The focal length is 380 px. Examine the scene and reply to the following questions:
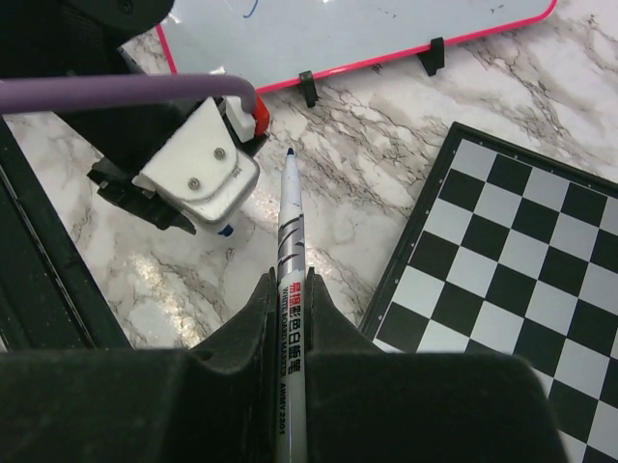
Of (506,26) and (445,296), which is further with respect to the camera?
(506,26)

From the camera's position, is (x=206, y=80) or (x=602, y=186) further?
(x=602, y=186)

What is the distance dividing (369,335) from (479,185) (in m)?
0.18

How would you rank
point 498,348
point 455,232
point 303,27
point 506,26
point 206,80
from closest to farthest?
point 206,80 → point 498,348 → point 455,232 → point 303,27 → point 506,26

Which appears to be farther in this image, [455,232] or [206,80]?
[455,232]

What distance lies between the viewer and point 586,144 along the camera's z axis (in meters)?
0.39

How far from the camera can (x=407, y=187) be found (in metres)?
0.39

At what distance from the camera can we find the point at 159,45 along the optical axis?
458mm

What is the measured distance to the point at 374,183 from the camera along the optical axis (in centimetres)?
38.8

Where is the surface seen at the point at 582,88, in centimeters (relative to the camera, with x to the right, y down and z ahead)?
(29.8, -16.0, 41.2)

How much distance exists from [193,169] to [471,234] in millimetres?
262

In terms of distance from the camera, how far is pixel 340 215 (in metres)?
0.38

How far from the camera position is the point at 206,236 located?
379 millimetres

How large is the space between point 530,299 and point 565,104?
230 millimetres

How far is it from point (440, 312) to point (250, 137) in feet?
0.74

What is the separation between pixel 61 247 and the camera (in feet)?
1.28

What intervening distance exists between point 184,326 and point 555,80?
471mm

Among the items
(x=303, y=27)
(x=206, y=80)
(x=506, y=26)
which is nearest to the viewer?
(x=206, y=80)

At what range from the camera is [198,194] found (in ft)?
0.59

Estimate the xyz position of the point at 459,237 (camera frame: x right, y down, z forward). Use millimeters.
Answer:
(134, 4, 345)

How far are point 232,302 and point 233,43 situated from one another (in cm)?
25.3

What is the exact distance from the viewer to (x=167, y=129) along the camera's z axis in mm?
234

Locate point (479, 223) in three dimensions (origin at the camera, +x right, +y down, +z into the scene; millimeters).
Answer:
(155, -10, 348)
